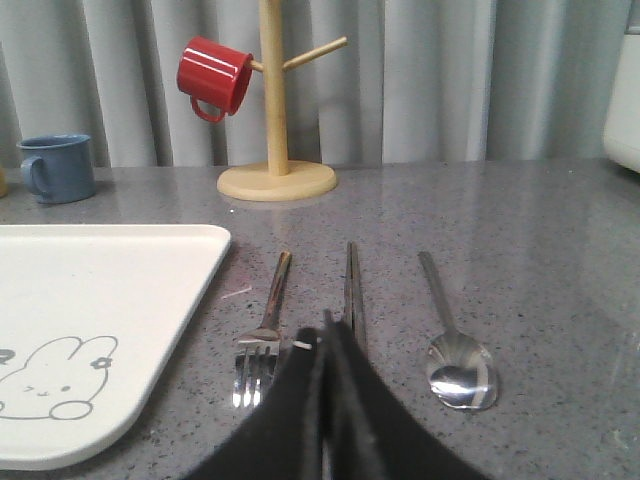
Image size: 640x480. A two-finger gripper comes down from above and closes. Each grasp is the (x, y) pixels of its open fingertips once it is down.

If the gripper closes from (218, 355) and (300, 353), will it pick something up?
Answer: Yes

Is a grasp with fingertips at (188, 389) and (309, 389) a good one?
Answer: No

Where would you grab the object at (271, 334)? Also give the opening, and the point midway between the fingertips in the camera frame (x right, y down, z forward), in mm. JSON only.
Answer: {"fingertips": [[217, 361], [298, 359]], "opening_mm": 45, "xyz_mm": [-32, 73, 274]}

